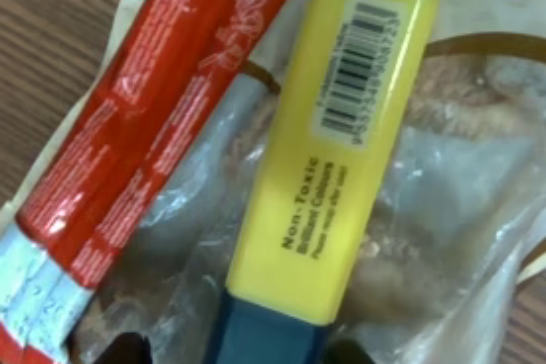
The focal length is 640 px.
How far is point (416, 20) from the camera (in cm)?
12.2
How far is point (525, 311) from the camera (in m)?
0.164
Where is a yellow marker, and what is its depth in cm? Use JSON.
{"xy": [374, 0], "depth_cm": 12.3}
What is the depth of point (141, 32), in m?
0.143
